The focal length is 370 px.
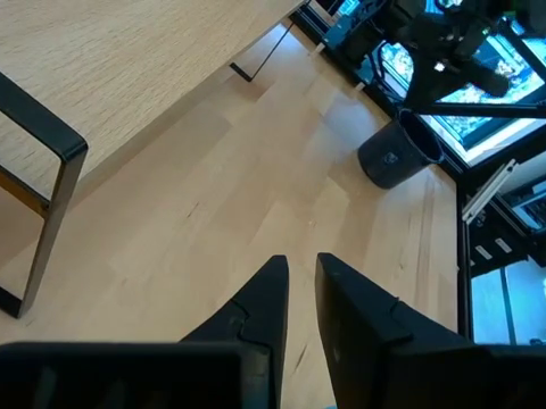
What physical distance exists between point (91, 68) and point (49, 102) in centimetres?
3.3

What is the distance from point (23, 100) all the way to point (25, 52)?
65 millimetres

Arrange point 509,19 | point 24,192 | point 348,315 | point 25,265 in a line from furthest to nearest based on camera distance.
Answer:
1. point 509,19
2. point 25,265
3. point 24,192
4. point 348,315

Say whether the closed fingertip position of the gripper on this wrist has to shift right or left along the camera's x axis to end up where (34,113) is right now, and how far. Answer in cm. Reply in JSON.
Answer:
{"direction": "left", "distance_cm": 8.1}

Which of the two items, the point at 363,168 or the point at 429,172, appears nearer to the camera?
the point at 363,168

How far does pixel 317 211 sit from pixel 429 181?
1.164ft

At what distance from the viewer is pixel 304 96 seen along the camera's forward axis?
23.40 inches

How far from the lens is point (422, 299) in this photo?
20.08 inches

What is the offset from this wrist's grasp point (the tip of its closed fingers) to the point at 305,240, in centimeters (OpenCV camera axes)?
(2.9, 2.1, 31.9)

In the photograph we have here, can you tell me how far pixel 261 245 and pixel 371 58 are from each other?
52.1cm

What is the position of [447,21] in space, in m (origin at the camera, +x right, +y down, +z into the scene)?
(0.237, -0.250, 0.503)

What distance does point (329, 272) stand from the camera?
0.298 feet

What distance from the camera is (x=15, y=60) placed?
152 millimetres

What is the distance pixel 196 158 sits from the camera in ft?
1.284

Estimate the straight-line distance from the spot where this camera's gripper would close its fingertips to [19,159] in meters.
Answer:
0.112

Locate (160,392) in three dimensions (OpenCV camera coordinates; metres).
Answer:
(-0.011, 0.019, 0.036)

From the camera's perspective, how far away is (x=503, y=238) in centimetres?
81.6

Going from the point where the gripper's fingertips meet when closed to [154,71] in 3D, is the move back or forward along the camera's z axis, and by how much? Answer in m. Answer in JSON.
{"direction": "forward", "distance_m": 0.090}

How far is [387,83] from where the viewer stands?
2.482 ft

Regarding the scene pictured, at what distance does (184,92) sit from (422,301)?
0.441 metres

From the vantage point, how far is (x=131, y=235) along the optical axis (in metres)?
0.305

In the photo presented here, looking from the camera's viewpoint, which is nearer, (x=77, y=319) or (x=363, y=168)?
(x=77, y=319)

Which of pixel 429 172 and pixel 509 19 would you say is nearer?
pixel 509 19

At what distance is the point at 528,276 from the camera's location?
3138mm

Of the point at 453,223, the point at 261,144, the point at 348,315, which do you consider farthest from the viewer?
the point at 453,223

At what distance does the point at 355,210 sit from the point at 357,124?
20.7 centimetres

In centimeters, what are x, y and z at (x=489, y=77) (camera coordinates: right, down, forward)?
(28.8, -16.9, 49.2)
